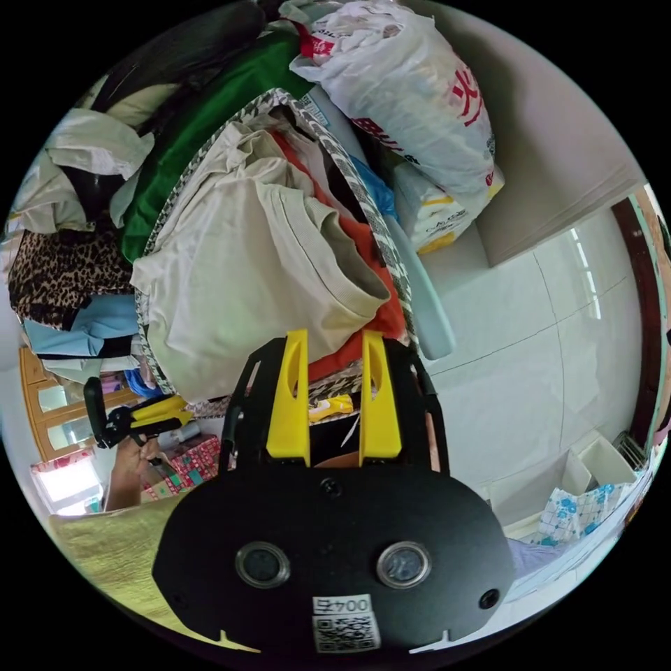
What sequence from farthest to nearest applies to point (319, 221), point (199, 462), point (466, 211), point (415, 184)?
point (199, 462)
point (466, 211)
point (415, 184)
point (319, 221)

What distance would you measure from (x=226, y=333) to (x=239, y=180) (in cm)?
24.6

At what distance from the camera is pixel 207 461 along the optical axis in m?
2.242

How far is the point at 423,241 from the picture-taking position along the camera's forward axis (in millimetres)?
858

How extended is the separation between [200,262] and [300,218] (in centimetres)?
22.7

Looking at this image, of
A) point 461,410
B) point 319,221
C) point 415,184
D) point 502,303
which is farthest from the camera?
point 461,410

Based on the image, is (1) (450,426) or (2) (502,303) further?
(1) (450,426)

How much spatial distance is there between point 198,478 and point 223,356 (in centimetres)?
324.2

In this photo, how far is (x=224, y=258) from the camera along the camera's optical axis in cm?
26.5

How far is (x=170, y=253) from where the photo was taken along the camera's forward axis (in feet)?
0.938

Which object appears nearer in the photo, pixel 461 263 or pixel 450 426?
pixel 461 263

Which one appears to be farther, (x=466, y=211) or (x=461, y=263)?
(x=461, y=263)

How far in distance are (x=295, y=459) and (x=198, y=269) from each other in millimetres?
365

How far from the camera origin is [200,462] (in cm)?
213.7

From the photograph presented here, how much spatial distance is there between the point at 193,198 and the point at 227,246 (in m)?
0.138

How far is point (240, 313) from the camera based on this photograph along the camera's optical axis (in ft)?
0.934

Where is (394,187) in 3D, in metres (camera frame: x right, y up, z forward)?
(0.203, 0.545, 0.551)

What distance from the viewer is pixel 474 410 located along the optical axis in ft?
4.086

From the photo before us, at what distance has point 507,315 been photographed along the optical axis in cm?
100.4

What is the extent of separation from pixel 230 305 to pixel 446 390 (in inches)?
58.53

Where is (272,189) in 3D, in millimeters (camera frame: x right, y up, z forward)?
(-75, 175, 177)

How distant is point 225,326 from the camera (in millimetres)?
294

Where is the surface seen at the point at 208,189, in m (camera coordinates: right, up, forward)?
(-0.218, 0.255, 0.226)
